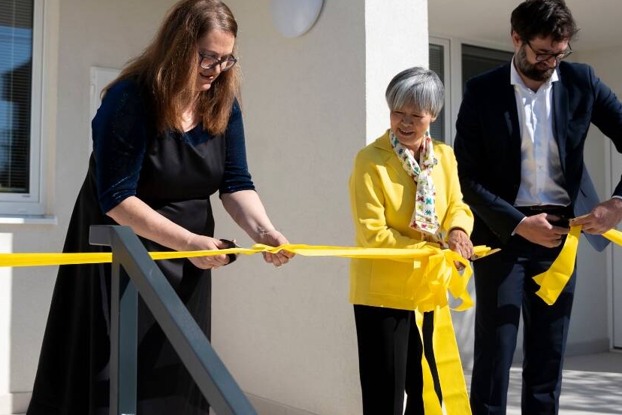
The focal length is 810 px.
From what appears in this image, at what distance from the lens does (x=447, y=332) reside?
292 centimetres

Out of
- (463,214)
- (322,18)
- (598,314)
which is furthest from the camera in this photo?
(598,314)

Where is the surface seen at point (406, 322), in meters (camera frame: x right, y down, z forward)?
(0.35, 0.42, 2.92)

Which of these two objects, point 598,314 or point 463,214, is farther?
point 598,314

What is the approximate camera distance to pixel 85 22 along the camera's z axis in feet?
17.5

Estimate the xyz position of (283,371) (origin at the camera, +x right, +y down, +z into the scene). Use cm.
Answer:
(-16, 97, 480)

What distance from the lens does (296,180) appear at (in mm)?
4664

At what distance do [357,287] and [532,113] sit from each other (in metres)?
0.99

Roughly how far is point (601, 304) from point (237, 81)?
6.09 m

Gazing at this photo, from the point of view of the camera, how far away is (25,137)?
532 cm

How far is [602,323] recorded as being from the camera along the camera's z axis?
778 cm

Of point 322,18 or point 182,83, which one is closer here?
point 182,83

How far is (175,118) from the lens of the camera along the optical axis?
2.51 metres

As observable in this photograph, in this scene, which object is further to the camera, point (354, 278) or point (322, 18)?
point (322, 18)

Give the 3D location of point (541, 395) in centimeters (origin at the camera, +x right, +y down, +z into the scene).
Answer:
(92, 75, 316)

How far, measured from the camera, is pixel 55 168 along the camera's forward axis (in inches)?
205

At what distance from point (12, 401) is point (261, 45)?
2679 mm

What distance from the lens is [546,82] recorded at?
123 inches

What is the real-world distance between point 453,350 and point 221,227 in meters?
2.80

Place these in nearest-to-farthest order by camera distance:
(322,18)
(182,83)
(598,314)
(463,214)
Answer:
(182,83), (463,214), (322,18), (598,314)

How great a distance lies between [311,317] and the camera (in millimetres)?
4542

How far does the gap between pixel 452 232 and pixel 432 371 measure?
547 millimetres

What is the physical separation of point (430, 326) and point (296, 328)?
1751 millimetres
